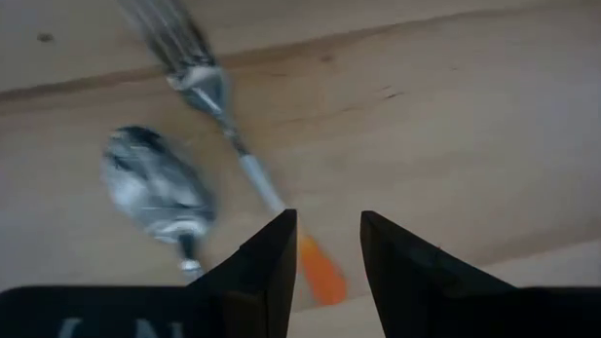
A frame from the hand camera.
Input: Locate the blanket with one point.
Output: I can't tell, because I don't see any blanket.
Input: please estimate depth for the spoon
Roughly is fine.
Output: roughly 131 millimetres
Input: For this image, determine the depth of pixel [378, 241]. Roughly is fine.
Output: roughly 86 millimetres
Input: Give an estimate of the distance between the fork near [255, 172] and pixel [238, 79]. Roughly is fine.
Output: roughly 43 millimetres
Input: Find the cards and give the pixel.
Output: I can't see the cards here.
